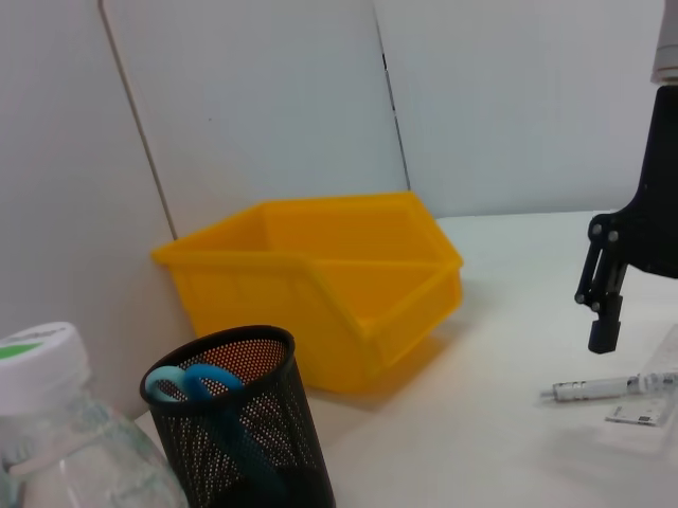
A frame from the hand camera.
Where along the depth axis is point x=626, y=196, counting from the camera in mm? Tell me briefly.
Answer: The depth of point x=626, y=196 is 754 mm.
Where along the depth axis is point x=245, y=120, counting from the camera in mm? Tell me briefly.
Answer: The depth of point x=245, y=120 is 648 mm.
Where along the depth axis is point x=589, y=108, counting from the camera in mm? Tell me briefly.
Answer: The depth of point x=589, y=108 is 738 mm.
Where along the depth axis is point x=106, y=192, counting from the camera in mm? Tell me briefly.
Answer: The depth of point x=106, y=192 is 525 mm.
Where along the depth axis is point x=466, y=325, counting from the camera in mm? Tell me briefly.
Answer: The depth of point x=466, y=325 is 556 mm.
Where along the depth axis is point x=83, y=466, counting from the camera in mm? Tell me briefly.
Answer: The depth of point x=83, y=466 is 211 mm.
depth of point x=58, y=362
(in mm) Tell me briefly.
Answer: Point x=58, y=362 is at a depth of 203 mm.
